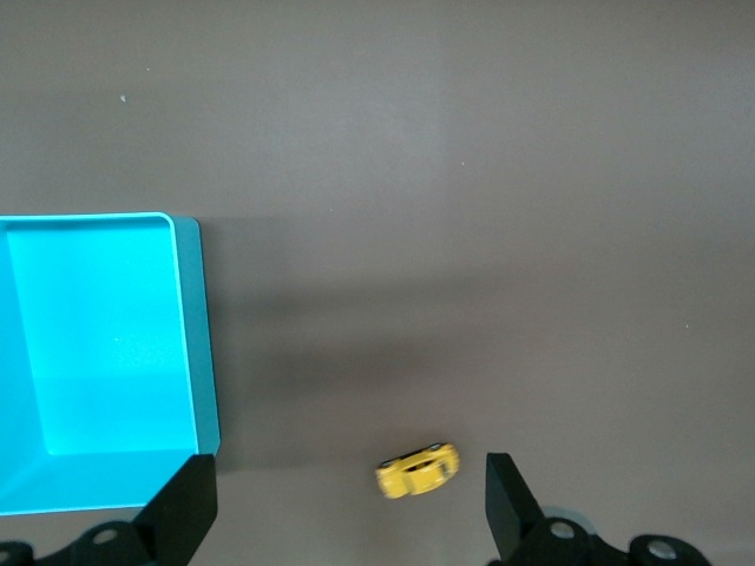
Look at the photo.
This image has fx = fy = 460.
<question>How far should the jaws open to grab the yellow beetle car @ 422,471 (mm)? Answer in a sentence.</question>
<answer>It's about 53 mm across.</answer>
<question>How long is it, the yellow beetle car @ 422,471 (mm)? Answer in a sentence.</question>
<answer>I make the yellow beetle car @ 422,471 about 110 mm.</answer>
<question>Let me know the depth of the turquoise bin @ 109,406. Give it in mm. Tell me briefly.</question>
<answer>Approximately 574 mm.</answer>
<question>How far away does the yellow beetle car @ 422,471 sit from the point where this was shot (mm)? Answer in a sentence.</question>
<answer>It's about 589 mm away.</answer>
